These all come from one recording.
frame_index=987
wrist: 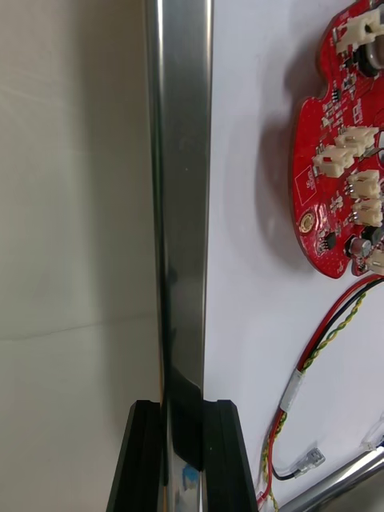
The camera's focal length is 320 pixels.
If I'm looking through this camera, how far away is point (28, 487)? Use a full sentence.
Seen from the camera, point (28, 487) lies at a depth of 0.171 m.
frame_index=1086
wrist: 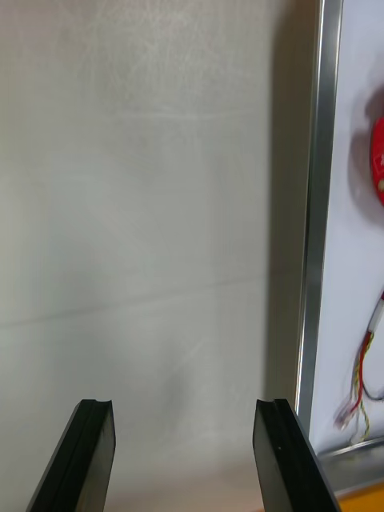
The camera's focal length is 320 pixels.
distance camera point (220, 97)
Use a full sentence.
Measured from the camera, point (220, 97) is 0.157 m away.
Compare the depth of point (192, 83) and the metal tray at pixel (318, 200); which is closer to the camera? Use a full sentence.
In the comparison between point (192, 83) and the metal tray at pixel (318, 200), the closer to the camera is point (192, 83).
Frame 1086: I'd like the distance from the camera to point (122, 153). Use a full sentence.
The camera is separated from point (122, 153) by 0.155 m.
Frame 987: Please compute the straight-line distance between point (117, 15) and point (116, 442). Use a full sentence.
Point (117, 15) and point (116, 442) are 0.197 m apart.
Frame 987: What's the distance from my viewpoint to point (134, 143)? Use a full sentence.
In camera coordinates, point (134, 143) has a depth of 0.115 m.
